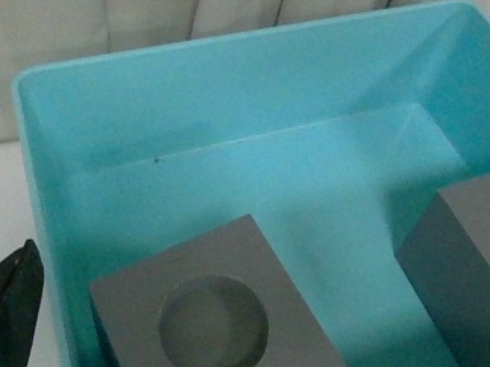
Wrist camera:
**Question:** If you stood opposite the camera facing the lens, which side is the gray cube located at 471,254 on, left or right?
**Answer:** Left

**Question:** In an upside-down mirrored copy of this picture, flipped only top to bottom, which half holds the gray cube located at 471,254: left or right?
**Answer:** Right

